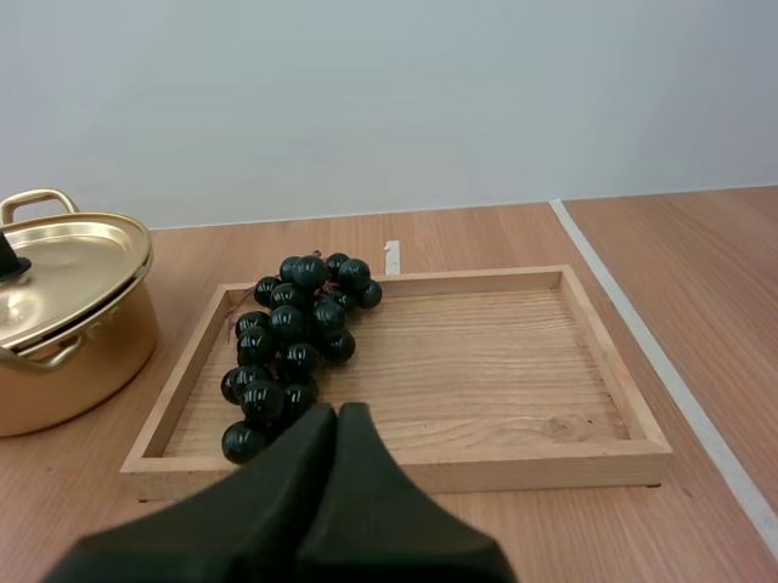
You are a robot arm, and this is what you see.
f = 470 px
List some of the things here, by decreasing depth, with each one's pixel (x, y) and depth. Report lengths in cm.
wooden tray: [497, 379]; 27.6 cm
dark grape bunch: [280, 351]; 25.4 cm
gold metal pot: [78, 322]; 25.2 cm

